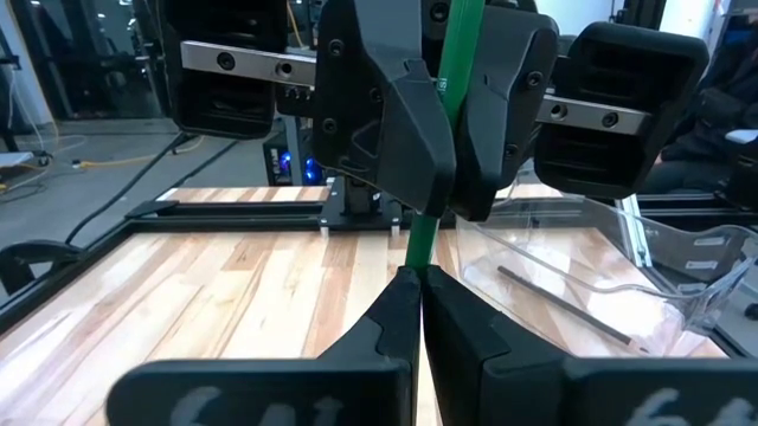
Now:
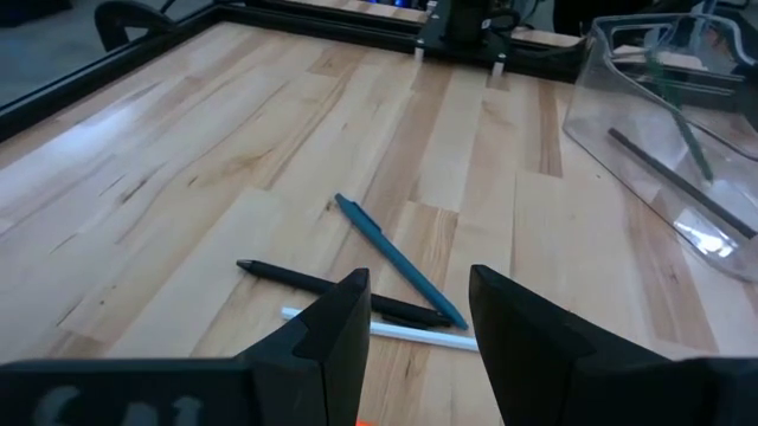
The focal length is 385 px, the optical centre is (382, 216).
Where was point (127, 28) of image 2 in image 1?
[31, 266]
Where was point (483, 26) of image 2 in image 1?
[375, 198]
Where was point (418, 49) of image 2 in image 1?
[323, 227]
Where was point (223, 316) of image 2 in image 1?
out of view
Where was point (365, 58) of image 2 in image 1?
[276, 244]
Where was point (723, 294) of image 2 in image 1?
hidden
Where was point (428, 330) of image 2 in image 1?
out of view
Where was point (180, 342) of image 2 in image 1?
out of view
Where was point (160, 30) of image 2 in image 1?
[68, 260]
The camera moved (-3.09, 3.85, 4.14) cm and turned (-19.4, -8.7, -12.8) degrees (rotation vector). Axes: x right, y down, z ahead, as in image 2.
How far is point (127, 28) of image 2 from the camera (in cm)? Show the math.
In image 1: (31, 266)
Lens distortion: small
With the camera's turn undone = (31, 266) rotated by (19.4, 8.7, 12.8) degrees = (125, 69)
Parallax in y = 69 - 28 = 41 px
Pixels from centre = 69 - 216 = -147 px
Depth = (focal length · move down - pixels from centre · move ahead) / parallax = (385 · 3.85 - (-147) · 4.14) / 41 = (1482.25 - (-608.58)) / 41 = 2090.83 / 41 = 51.0 cm
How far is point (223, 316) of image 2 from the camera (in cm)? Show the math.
In image 1: out of view, so can't triangulate
Estimated depth ≈ 23.7 cm
